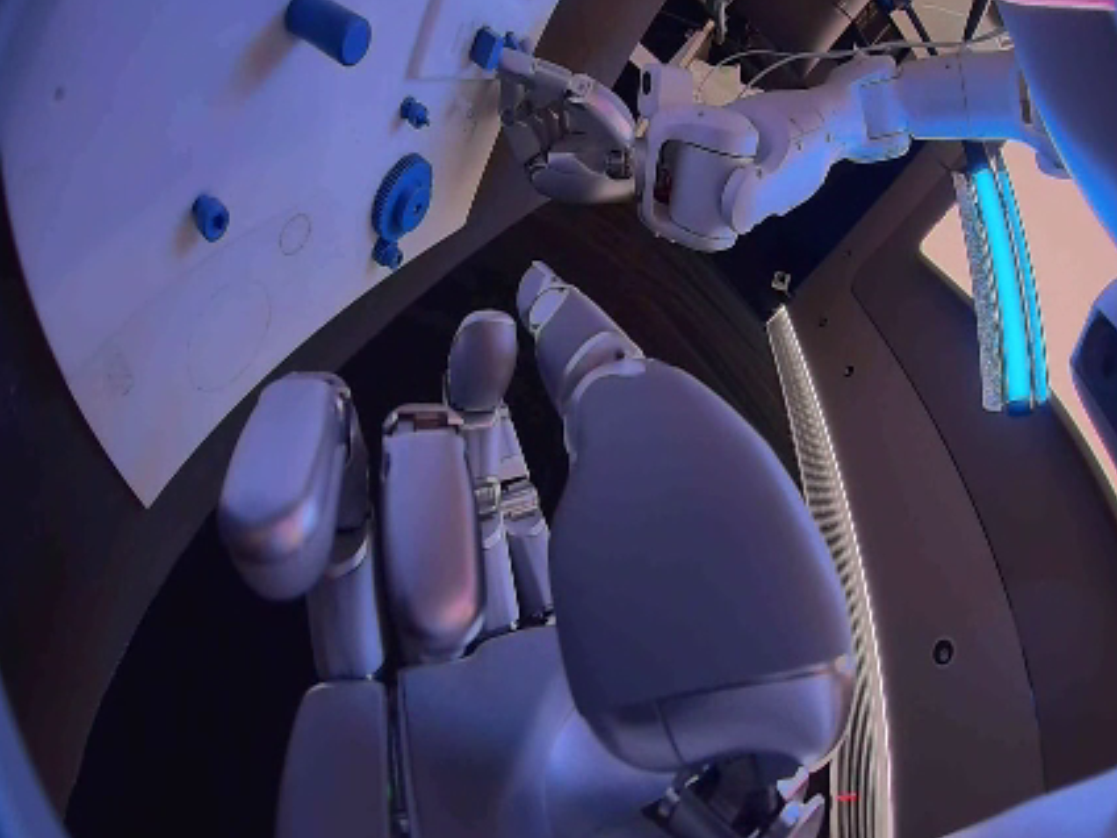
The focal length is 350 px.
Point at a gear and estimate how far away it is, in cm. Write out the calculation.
Position in the image: (404, 196)
Edges: (385, 237), (423, 159)
Size in pixels = √((423 - 385)² + (237 - 159)²) = 87 px
Physical size ≈ 5.8 cm
Depth = focal length × physical size / size in pixels = 350 × 5.8 / 87 = 23.3 cm
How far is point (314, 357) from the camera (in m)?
0.27
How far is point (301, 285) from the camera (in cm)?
19.7
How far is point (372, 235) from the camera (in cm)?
24.8
